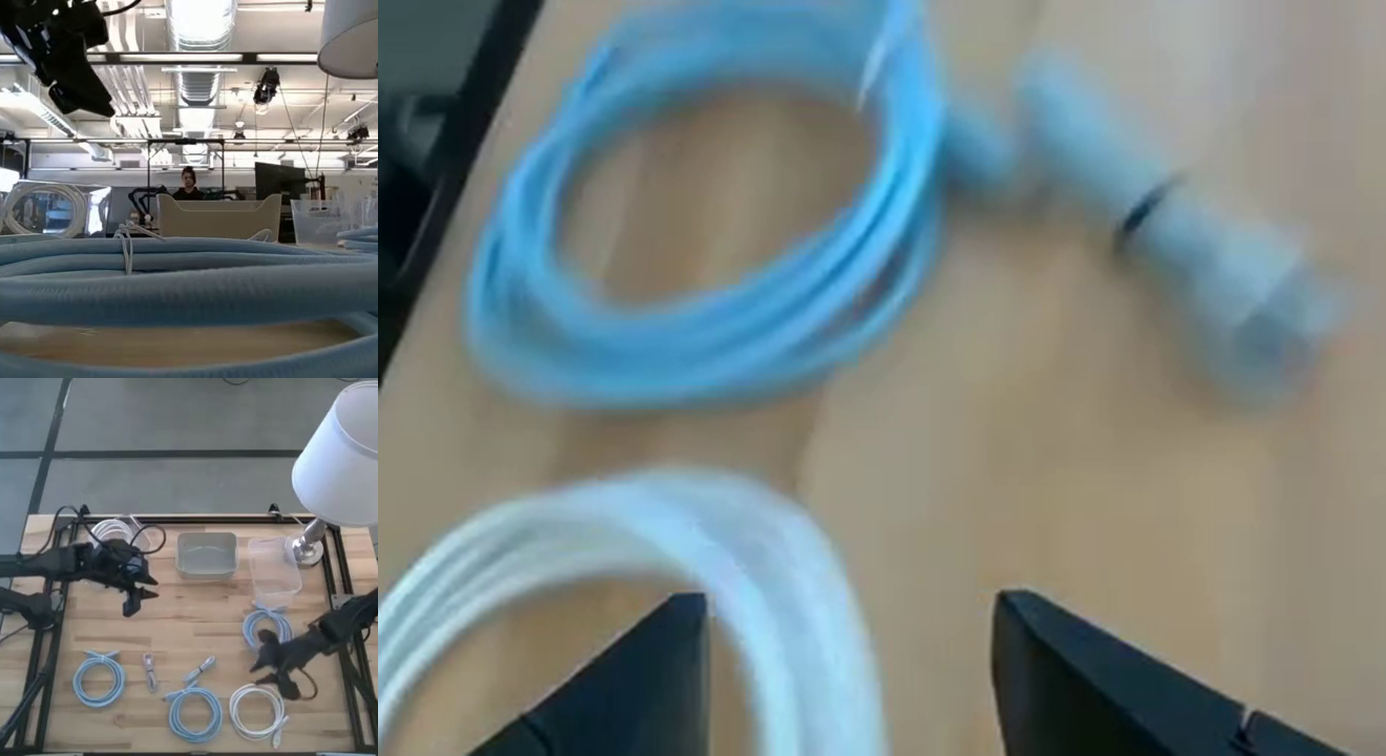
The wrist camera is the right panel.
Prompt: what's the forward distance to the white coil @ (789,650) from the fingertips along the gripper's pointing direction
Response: 0.081 m forward.

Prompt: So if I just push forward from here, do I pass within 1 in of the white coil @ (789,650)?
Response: No.

